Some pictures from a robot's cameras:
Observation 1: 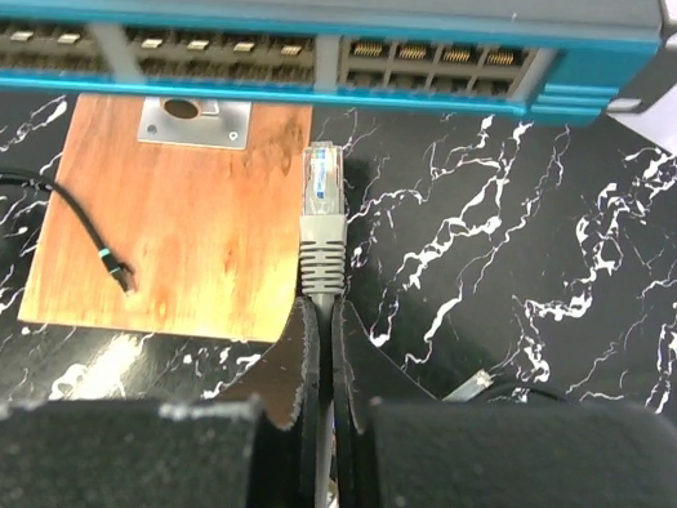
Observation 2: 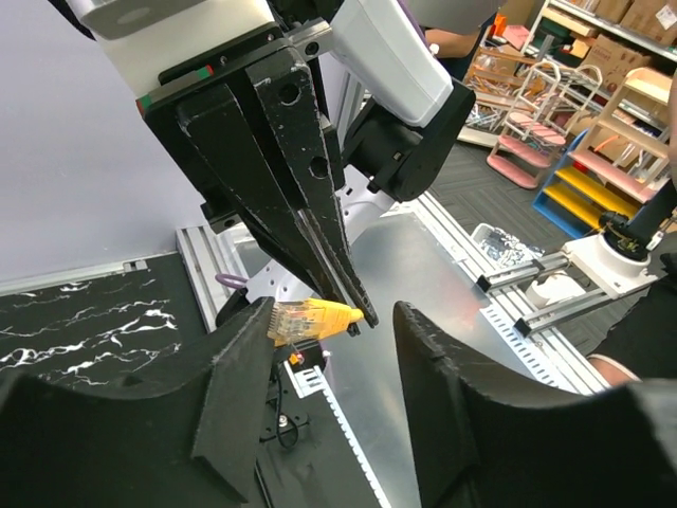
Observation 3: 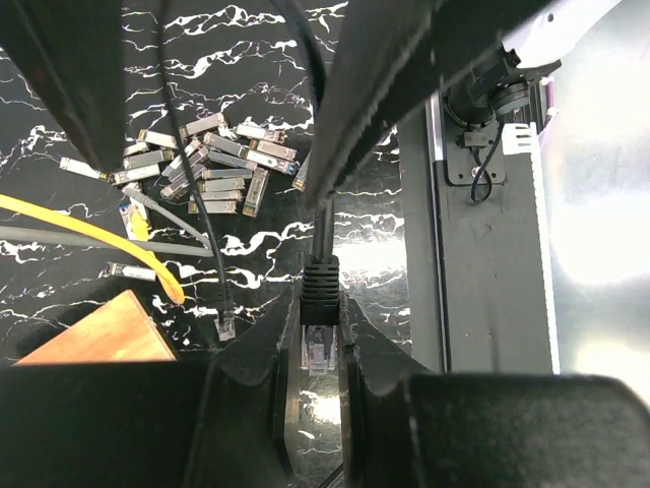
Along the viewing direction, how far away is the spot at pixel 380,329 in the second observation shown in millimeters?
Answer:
685mm
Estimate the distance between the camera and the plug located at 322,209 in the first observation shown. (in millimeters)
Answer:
143mm
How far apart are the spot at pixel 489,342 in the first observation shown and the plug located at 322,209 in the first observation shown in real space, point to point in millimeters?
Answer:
341mm
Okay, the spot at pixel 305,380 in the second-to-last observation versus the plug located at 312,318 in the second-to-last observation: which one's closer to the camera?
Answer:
the plug located at 312,318 in the second-to-last observation
